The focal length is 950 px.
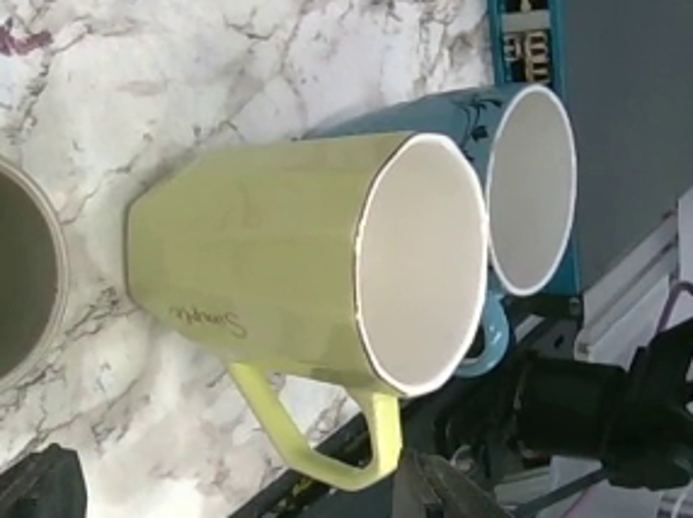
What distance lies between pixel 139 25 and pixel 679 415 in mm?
351

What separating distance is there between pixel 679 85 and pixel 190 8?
466 mm

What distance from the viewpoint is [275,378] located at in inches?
16.79

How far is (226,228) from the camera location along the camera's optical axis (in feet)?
1.01

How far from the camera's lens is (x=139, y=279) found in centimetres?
34.0

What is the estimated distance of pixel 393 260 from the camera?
0.34m

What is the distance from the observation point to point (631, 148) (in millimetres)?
651

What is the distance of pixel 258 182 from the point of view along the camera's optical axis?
30.8 centimetres

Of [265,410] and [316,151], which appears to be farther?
[265,410]

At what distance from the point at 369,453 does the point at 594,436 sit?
0.518 ft

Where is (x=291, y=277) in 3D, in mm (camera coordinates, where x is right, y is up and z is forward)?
(-17, -6, 287)

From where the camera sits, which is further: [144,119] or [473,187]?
[144,119]

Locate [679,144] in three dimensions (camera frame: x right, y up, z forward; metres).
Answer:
(0.247, 0.084, 0.736)

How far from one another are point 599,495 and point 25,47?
1.979ft

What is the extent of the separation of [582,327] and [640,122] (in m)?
0.15

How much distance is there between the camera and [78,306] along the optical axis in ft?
1.09

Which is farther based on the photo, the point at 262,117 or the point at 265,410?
the point at 262,117

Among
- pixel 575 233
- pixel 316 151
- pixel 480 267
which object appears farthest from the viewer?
pixel 575 233

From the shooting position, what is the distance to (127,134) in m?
0.35

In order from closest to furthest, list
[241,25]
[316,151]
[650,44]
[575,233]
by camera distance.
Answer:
[316,151] → [241,25] → [575,233] → [650,44]

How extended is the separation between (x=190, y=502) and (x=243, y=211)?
0.14 meters

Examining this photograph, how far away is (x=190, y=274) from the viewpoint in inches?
12.56

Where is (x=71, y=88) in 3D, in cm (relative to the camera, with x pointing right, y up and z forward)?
(-9.5, 5.8, 32.6)
